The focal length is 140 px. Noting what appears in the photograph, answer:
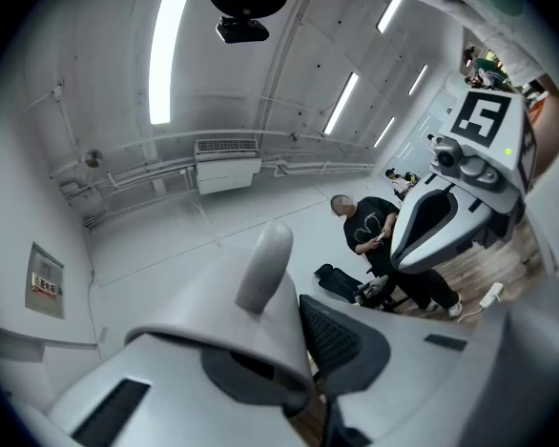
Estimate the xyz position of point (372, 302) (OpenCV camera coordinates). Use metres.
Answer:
(0.890, 0.766, 1.121)

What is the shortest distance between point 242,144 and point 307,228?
62.14 inches

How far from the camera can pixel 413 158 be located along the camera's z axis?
345.4 centimetres

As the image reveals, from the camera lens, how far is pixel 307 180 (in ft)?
10.799

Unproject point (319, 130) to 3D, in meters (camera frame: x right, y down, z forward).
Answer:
(0.892, -2.173, 2.924)

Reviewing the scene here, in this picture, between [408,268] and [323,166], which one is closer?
[408,268]

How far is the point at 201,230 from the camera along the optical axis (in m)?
1.722

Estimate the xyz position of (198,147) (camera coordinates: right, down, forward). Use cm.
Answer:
(-91.6, -86.4, 141.7)

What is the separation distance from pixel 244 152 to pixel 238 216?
89.1cm

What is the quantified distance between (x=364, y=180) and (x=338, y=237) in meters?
3.591

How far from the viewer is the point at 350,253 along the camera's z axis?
2.300 meters

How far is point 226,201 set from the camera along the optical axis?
84.27 inches

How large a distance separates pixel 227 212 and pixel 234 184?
421 mm

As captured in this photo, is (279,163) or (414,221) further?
(279,163)

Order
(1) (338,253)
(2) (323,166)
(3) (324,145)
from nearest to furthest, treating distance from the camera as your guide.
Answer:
(1) (338,253) < (2) (323,166) < (3) (324,145)

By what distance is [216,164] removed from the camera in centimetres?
164.9

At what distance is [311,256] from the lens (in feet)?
6.582

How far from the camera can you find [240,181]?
6.840 feet

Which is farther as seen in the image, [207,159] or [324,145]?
[324,145]

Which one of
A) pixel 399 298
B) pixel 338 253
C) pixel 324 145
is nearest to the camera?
pixel 399 298

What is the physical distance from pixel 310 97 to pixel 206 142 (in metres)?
2.146

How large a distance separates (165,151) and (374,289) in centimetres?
297.2

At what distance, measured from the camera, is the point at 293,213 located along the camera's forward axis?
2427mm
